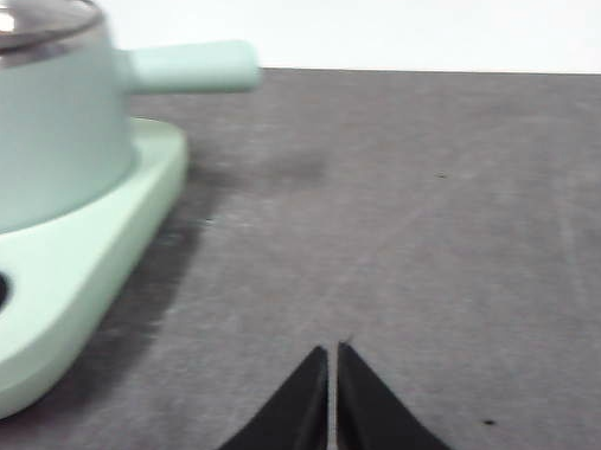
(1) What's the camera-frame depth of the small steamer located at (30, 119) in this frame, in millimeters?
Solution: 266mm
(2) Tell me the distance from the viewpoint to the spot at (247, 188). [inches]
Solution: 17.1in
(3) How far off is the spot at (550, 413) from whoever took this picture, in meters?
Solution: 0.248m
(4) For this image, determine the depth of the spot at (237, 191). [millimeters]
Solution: 432mm
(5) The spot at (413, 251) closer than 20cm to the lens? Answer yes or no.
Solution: no
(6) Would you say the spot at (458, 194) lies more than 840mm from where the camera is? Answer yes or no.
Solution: no
